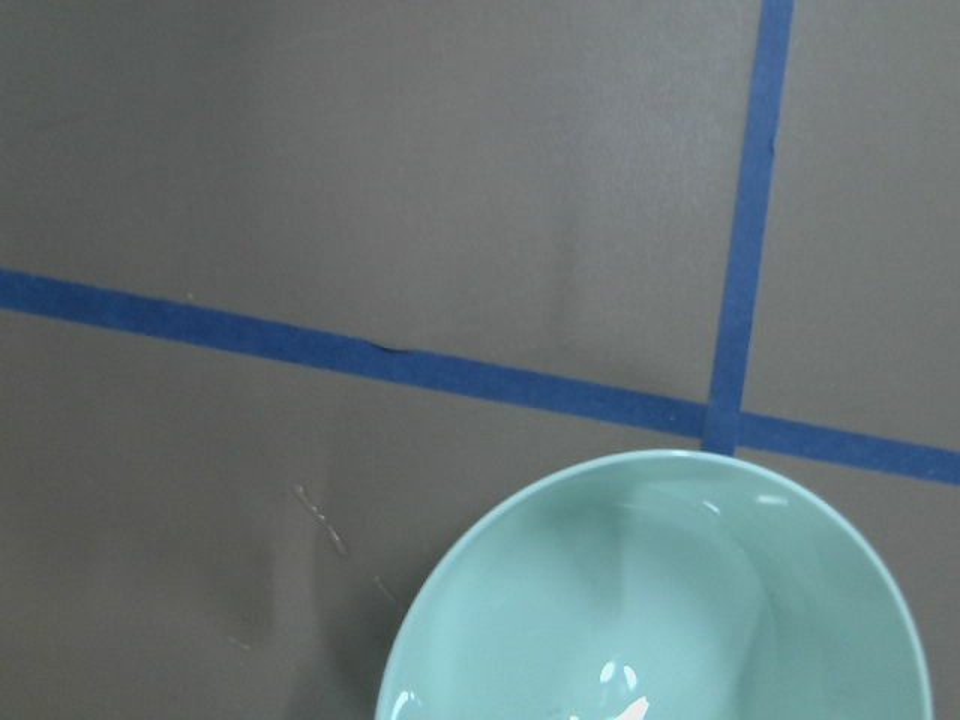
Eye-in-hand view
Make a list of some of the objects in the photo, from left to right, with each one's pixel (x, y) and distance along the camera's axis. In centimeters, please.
blue tape: [111, 309], 17.3 cm
light green bowl: [659, 584], 18.1 cm
blue tape: [732, 348], 18.8 cm
blue tape: [758, 431], 18.8 cm

